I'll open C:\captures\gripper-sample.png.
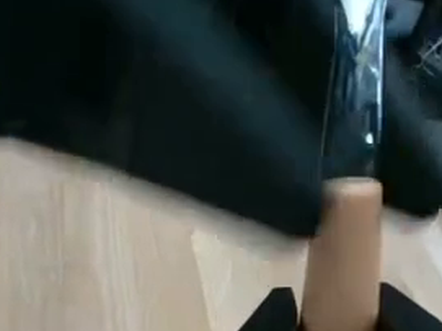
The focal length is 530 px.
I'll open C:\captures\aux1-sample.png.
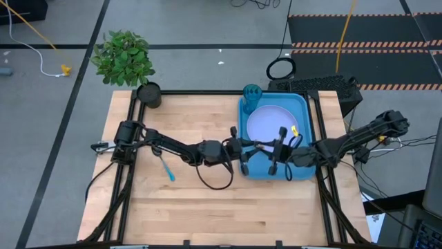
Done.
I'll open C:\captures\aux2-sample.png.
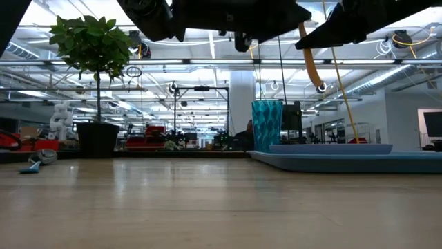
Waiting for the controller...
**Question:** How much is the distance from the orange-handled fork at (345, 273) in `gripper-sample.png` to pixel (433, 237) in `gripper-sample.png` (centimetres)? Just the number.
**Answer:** 46.9

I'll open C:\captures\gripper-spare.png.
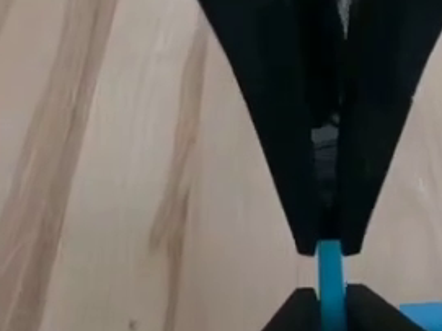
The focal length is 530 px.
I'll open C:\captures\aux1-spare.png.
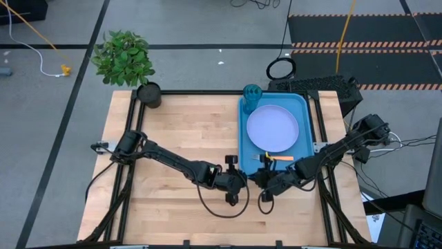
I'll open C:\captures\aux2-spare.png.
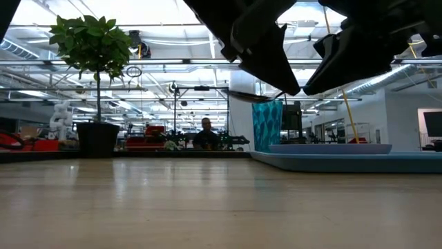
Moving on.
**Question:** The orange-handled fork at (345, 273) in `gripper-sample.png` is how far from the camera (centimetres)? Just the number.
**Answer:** 8.3

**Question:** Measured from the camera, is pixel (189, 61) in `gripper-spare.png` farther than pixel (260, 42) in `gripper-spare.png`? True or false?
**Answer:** true

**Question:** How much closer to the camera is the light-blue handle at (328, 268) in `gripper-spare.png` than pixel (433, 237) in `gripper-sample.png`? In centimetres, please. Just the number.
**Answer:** 40.6

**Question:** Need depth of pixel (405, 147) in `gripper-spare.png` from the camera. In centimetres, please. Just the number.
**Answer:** 25.8

